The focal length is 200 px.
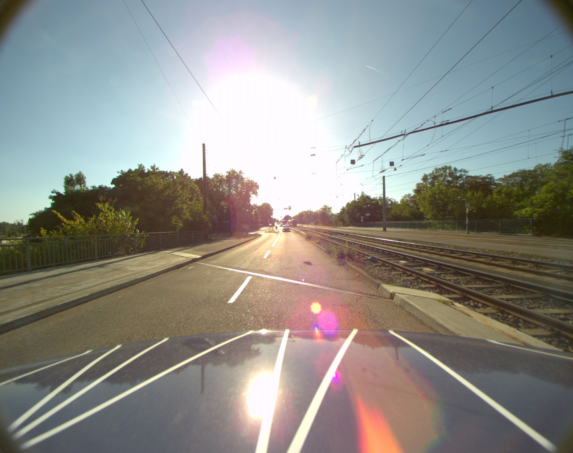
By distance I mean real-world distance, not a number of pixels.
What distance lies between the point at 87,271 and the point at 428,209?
33.9 metres

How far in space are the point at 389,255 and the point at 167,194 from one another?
2086cm

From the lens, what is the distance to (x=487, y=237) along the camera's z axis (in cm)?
1864

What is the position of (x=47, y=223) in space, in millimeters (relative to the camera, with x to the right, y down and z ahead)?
(-19860, -471, 16619)

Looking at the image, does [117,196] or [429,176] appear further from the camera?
[429,176]

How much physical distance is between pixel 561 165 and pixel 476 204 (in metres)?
20.4

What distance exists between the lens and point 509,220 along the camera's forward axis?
18583 mm

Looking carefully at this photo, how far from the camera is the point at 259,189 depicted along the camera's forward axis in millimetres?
62869

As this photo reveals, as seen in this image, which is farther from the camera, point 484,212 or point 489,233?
point 484,212

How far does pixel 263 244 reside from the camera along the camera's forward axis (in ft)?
61.5

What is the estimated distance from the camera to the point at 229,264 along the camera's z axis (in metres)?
9.47

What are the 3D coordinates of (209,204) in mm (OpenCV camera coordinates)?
(-11324, -3512, 29235)

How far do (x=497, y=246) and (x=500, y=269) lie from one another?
9437mm

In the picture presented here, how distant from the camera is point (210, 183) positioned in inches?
2376

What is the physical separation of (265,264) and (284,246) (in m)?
7.52

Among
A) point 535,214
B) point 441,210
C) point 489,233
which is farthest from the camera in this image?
point 441,210

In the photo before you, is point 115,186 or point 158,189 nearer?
point 158,189

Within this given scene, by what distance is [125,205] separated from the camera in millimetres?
20938

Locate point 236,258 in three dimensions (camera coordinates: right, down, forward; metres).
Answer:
(-2.90, 1.65, 11.39)

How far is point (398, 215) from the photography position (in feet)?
169

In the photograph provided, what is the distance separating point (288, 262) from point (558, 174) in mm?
46709

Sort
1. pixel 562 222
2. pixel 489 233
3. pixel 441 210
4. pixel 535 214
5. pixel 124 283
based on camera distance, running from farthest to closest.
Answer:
pixel 441 210 → pixel 489 233 → pixel 535 214 → pixel 562 222 → pixel 124 283

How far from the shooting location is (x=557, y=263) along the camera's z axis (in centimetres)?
693
